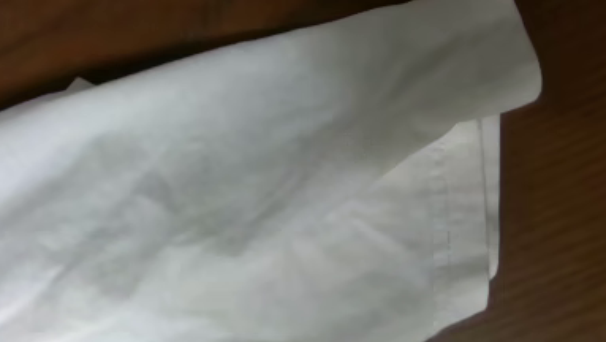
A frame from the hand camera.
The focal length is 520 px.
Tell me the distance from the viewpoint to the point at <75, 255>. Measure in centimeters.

21.7 cm or so.

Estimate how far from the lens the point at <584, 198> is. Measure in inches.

Its depth is about 7.2 in.

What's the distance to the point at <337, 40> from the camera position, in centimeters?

About 19.2 cm from the camera.

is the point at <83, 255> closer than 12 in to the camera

yes

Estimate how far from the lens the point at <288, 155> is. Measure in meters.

Around 0.197 m.

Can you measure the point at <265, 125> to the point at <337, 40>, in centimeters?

That's roughly 4.2 cm.

